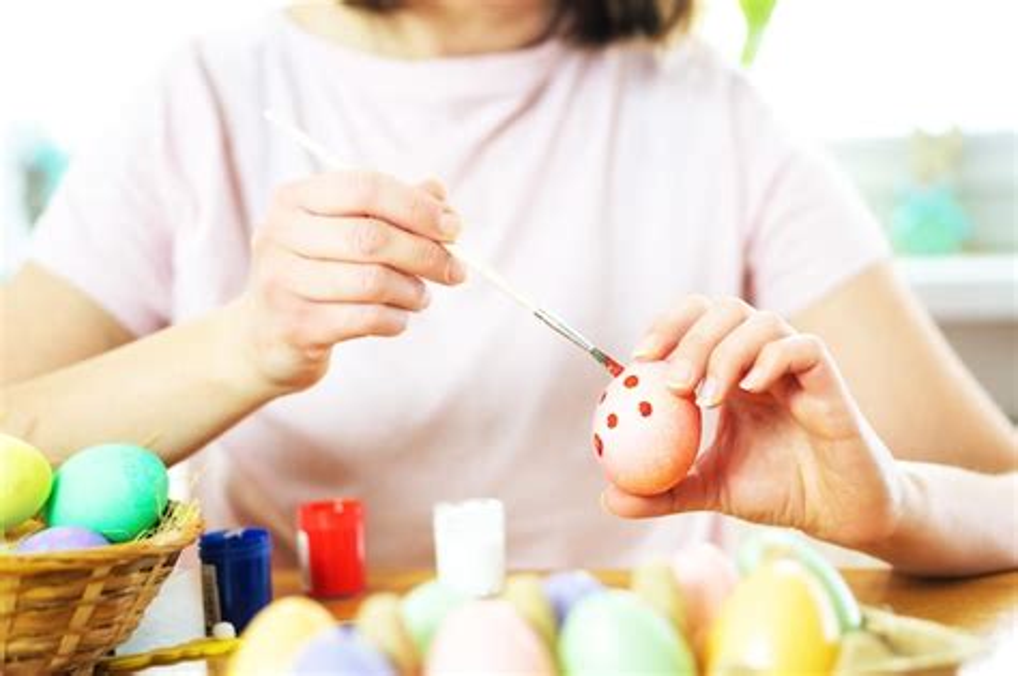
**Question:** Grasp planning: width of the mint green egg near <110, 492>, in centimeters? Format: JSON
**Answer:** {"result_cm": 4.0}

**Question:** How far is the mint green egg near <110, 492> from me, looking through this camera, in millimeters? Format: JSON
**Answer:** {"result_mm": 844}

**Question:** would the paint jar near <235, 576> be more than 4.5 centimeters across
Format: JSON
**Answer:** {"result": false}

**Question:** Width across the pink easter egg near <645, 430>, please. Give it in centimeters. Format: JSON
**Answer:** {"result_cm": 4.3}

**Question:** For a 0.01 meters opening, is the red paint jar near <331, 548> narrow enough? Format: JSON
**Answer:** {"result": false}

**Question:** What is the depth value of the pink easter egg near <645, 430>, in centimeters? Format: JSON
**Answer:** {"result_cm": 82.7}

